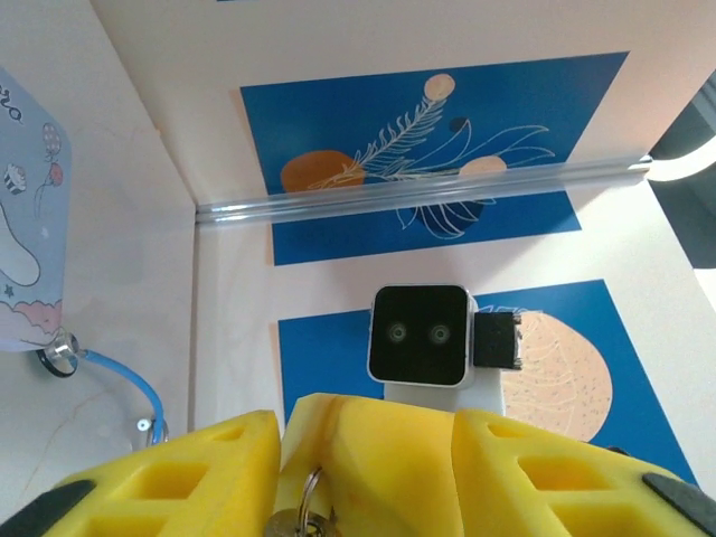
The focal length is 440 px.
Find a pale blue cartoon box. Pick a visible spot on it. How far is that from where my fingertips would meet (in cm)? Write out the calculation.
Where the fingertips would meet: pixel (365, 431), depth ≈ 9.4 cm
Pale blue cartoon box: pixel (36, 156), depth ≈ 22.5 cm
Forward = object depth - fingertip depth = 22.5 - 9.4 = 13.1 cm
Right of the fingertips ≈ -16.8 cm
Down from the fingertips ≈ -9.3 cm
Total distance = √(forward² + right² + down²) = √(13.1² + (-16.8)² + (-9.3)²) = 23.2 cm
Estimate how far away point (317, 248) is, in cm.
85.9
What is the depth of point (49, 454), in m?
0.318
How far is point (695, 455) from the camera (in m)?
0.695
